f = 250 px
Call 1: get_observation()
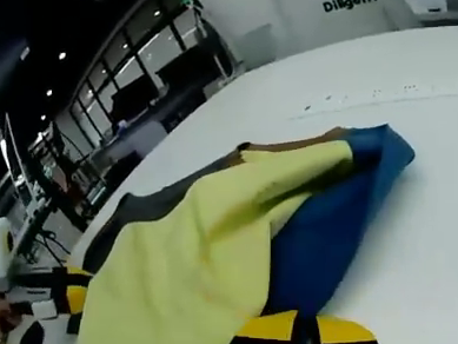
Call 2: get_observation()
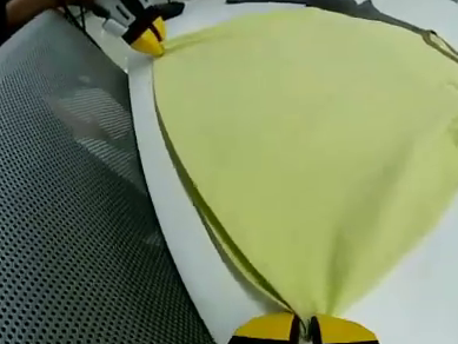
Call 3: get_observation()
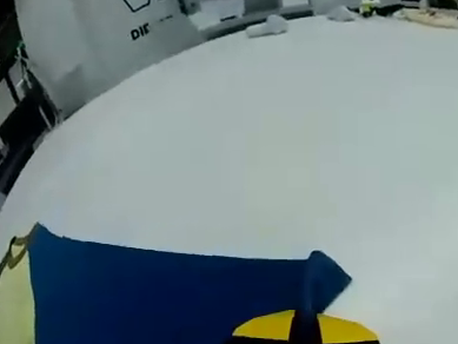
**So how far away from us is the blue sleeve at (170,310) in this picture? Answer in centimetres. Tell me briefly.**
13.2 cm from the camera.

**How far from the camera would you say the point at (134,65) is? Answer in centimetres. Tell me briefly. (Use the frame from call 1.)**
Close to 395.8 cm.

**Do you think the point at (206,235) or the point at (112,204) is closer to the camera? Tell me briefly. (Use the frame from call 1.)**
Should be the point at (206,235).

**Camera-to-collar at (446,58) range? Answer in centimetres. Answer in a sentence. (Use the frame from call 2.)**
Its depth is about 23.1 cm.

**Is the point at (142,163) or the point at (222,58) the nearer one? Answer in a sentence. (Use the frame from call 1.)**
That would be the point at (142,163).

